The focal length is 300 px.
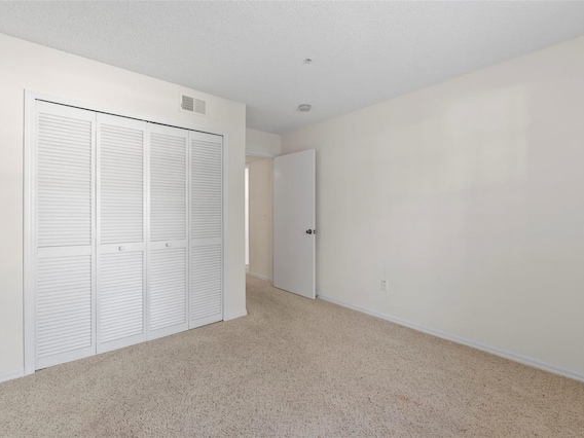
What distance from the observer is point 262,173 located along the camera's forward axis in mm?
5212

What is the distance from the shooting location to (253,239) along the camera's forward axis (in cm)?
550

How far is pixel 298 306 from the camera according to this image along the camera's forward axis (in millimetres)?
3771

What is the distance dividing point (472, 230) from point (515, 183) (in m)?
0.51

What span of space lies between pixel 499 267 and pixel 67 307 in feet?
11.7

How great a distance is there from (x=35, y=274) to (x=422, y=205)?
341 centimetres

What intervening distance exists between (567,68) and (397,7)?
144cm

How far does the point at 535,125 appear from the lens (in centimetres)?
230

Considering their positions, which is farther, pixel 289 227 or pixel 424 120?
pixel 289 227

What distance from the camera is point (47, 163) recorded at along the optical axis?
2.30 meters

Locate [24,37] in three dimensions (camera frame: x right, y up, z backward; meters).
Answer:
(-1.93, 1.31, -2.15)

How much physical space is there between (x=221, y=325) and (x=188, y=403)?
1.28 metres

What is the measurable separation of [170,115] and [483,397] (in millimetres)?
3420

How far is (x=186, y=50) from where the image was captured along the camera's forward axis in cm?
229

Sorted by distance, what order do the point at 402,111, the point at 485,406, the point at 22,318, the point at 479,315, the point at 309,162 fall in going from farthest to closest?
1. the point at 309,162
2. the point at 402,111
3. the point at 479,315
4. the point at 22,318
5. the point at 485,406

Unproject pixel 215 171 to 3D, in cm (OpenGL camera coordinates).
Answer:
(-83, 52, -322)

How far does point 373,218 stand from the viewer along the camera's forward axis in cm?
348

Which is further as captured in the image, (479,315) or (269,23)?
(479,315)

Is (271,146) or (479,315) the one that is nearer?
(479,315)

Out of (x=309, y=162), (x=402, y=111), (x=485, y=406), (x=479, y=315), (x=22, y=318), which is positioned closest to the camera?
(x=485, y=406)

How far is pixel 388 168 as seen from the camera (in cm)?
333

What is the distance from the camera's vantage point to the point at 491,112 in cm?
252

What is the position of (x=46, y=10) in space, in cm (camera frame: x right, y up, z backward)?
(-153, 130, -186)
